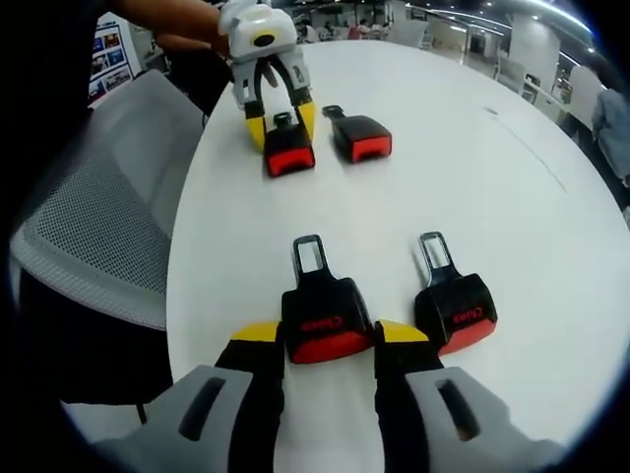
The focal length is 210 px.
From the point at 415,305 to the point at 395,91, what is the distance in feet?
1.310

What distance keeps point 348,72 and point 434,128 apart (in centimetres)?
34.8

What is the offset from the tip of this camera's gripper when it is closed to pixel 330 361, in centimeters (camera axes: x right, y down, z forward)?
(0.2, 1.8, -1.1)

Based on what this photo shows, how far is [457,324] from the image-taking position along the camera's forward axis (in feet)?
0.297

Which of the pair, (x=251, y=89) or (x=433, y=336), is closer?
(x=433, y=336)

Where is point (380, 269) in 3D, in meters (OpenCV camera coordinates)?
(0.042, 0.025, 0.145)

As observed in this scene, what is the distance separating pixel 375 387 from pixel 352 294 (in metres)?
0.065

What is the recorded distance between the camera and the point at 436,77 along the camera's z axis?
40.4 centimetres

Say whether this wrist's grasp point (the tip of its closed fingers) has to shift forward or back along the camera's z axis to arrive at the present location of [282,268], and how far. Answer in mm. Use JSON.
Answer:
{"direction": "forward", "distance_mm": 29}

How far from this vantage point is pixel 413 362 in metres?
0.064

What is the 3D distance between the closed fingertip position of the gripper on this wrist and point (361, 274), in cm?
4.6

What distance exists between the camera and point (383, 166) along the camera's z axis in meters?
0.203

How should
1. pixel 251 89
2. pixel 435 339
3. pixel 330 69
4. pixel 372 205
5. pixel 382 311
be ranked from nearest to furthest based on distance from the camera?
pixel 435 339, pixel 382 311, pixel 372 205, pixel 251 89, pixel 330 69

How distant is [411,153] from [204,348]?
27.8 centimetres

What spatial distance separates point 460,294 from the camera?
10.1 centimetres

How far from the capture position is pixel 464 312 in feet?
0.305

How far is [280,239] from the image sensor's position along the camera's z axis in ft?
0.553

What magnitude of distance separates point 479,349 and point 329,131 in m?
0.284

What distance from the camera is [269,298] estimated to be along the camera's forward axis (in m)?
0.143

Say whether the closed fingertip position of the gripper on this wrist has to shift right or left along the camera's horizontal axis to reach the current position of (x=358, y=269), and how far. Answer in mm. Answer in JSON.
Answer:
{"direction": "right", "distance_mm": 23}

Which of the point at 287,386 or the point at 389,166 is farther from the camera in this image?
the point at 389,166

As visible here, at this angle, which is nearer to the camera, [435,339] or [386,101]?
[435,339]

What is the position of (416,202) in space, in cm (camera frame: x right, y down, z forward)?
(8.5, -2.9, 17.2)

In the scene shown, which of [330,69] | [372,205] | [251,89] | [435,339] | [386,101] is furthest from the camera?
[330,69]

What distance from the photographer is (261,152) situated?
0.800 ft

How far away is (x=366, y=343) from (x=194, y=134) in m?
0.481

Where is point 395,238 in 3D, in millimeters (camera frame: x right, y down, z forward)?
(57, 4, 156)
